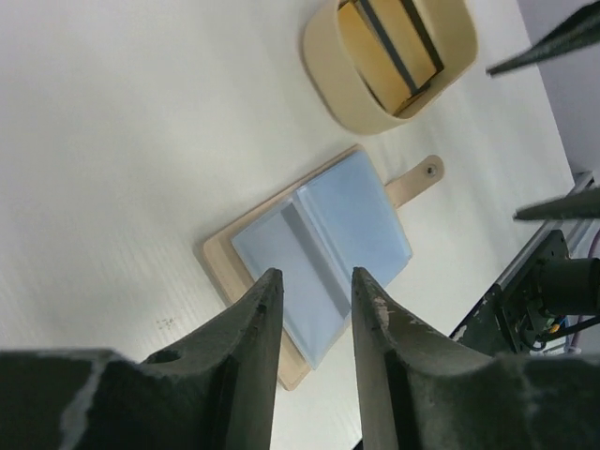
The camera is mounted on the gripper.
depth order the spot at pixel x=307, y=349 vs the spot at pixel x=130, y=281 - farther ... the spot at pixel x=307, y=349
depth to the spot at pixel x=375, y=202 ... 11.9 inches
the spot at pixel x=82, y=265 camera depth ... 7.7 inches
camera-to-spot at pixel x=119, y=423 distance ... 1.4 inches
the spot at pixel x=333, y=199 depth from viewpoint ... 11.0 inches
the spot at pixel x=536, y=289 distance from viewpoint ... 17.1 inches
